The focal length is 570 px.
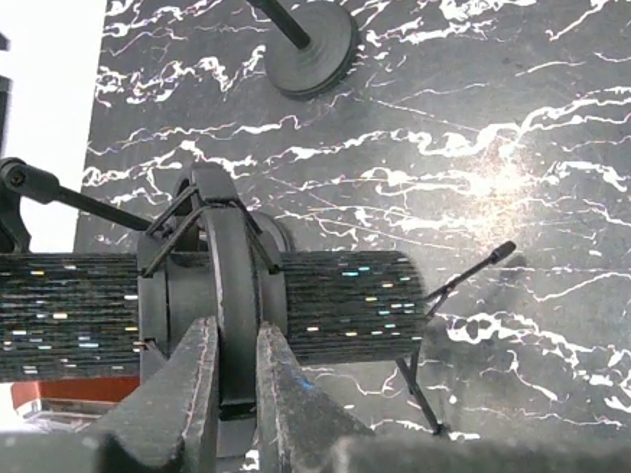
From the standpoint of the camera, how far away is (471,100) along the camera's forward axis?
1.802 feet

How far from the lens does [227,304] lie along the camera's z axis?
0.14 m

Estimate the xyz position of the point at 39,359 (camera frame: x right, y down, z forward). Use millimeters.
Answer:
(-79, 36, 153)

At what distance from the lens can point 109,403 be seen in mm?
489

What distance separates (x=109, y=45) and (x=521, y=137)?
0.58 metres

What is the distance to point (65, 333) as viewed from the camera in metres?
0.15

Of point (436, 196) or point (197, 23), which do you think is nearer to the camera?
point (436, 196)

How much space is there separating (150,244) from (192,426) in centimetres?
9.9

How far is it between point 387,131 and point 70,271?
460mm

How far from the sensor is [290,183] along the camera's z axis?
0.61 m

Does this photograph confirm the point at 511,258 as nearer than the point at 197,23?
Yes

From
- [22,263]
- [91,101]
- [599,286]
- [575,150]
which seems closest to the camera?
[22,263]

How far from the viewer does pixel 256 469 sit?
1.825ft

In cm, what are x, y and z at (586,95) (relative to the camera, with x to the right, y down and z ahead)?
(22.5, -11.7, 50.7)

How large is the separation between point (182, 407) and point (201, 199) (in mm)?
88

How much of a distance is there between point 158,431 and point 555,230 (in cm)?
47.2

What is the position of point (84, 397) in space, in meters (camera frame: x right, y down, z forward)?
(-0.203, 0.141, 0.470)

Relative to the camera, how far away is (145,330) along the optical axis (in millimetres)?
158

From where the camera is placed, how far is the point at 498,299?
498 millimetres

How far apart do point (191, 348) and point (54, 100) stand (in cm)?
73.2

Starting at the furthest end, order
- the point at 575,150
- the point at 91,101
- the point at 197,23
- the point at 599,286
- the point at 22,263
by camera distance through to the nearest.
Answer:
the point at 91,101
the point at 197,23
the point at 575,150
the point at 599,286
the point at 22,263

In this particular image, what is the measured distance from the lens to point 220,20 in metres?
0.71

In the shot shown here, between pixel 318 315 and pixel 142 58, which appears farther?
pixel 142 58
